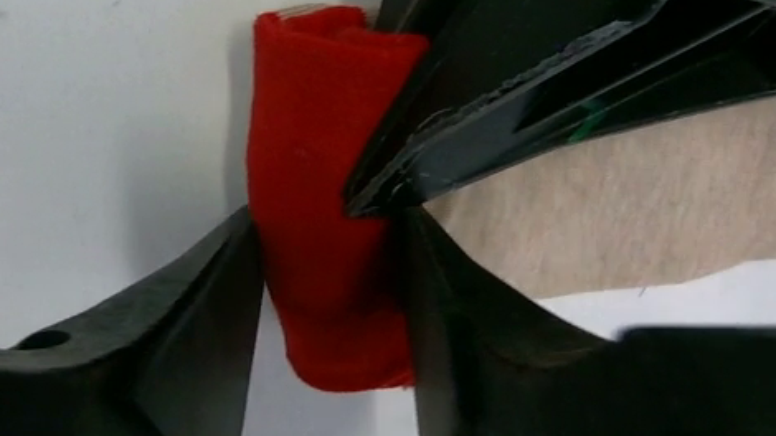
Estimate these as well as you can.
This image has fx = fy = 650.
Operator: Let me know the depth of the beige sock seen at column 682, row 199. (Unit: cm) Round it. Don't use digits.
Robot: eighteen centimetres
Operator: From the jaws, how far left or right is the beige sock seen at column 682, row 199? (Unit: cm) Round it. Don't use digits.
Robot: right: ten centimetres
